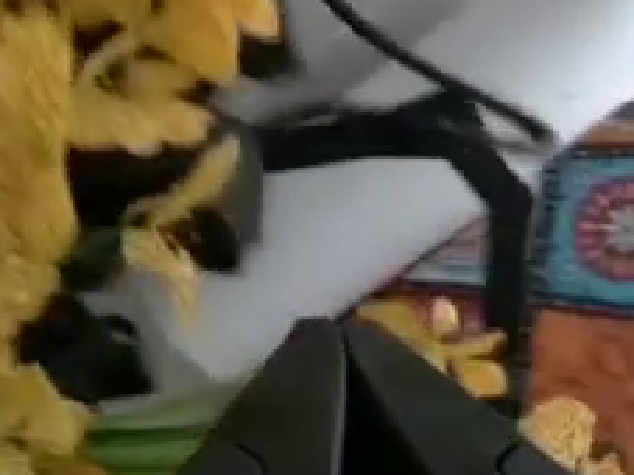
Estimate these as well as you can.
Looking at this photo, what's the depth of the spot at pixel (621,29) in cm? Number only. 314.6
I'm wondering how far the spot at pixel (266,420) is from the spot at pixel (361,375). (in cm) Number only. 1.6
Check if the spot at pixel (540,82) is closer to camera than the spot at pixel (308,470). No.
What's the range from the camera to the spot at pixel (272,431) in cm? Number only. 7.3
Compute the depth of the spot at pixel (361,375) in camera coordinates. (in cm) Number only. 8.8
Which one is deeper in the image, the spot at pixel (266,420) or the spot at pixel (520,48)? spot at pixel (520,48)
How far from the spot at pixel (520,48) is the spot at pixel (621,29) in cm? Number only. 34.0
